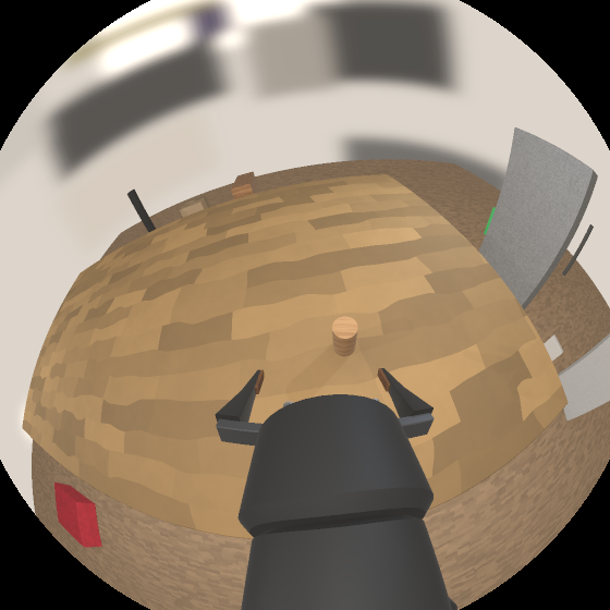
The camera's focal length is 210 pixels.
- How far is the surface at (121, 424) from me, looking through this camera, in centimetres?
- 22.5 centimetres.
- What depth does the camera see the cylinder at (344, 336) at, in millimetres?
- 231 millimetres.
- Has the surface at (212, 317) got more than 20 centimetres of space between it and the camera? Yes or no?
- Yes.
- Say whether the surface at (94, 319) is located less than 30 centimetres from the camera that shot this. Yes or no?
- No.
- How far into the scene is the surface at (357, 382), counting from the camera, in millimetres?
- 242 millimetres.
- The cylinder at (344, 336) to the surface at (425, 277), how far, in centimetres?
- 21.0 centimetres.
